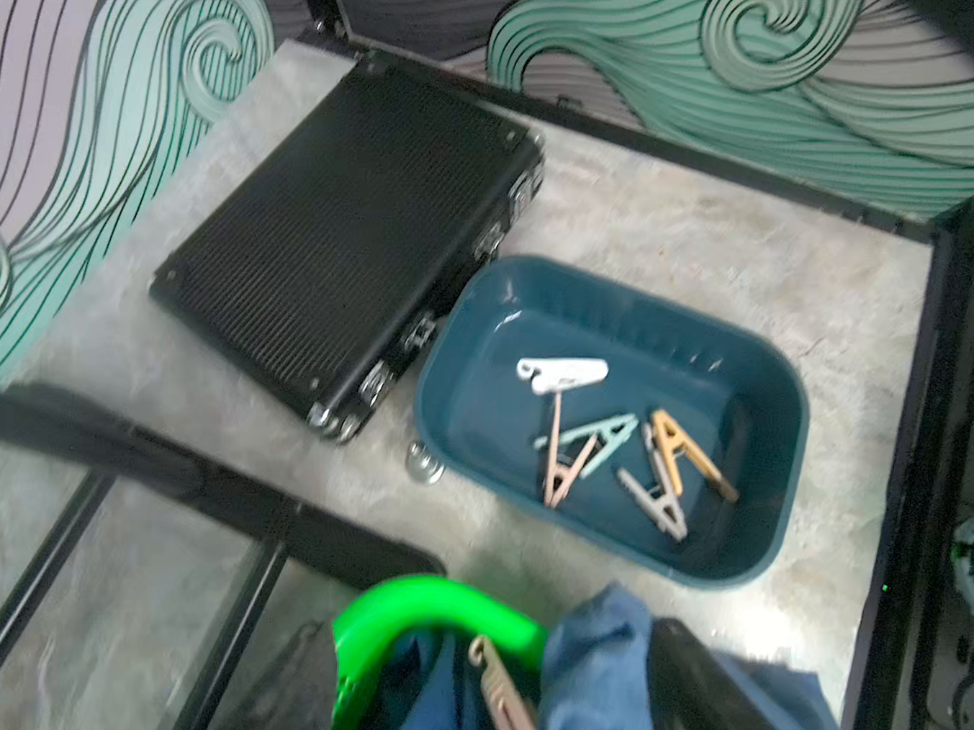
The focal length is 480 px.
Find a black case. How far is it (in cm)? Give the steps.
Location: (321, 270)
Opposite edges: (243, 368), (463, 99)
Apparent size = sqrt((463 - 243)^2 + (368 - 99)^2) = 348 px
Actual size: about 28.4 cm
Depth = focal length * actual size / apparent size = 480 * 28.4 / 348 = 39.2 cm
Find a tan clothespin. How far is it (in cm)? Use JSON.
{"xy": [672, 440], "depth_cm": 35.6}
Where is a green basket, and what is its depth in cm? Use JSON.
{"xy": [422, 600], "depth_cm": 25.8}
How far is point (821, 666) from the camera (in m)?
0.32
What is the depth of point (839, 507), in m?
0.35
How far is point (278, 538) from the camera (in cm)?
33.5
